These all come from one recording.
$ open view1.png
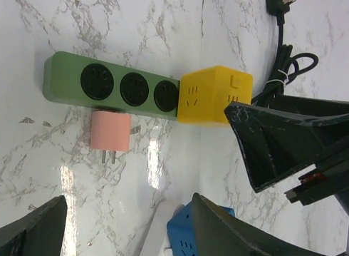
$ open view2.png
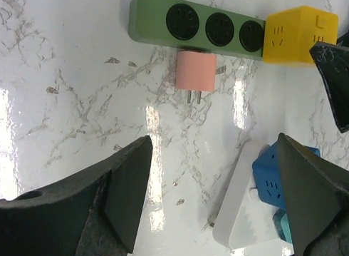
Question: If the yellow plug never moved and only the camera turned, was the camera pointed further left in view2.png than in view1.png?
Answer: Yes

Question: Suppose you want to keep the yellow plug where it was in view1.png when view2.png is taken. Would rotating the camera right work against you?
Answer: No

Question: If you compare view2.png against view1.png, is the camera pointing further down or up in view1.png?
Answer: Up

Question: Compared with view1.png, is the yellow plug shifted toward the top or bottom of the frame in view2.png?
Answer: Top

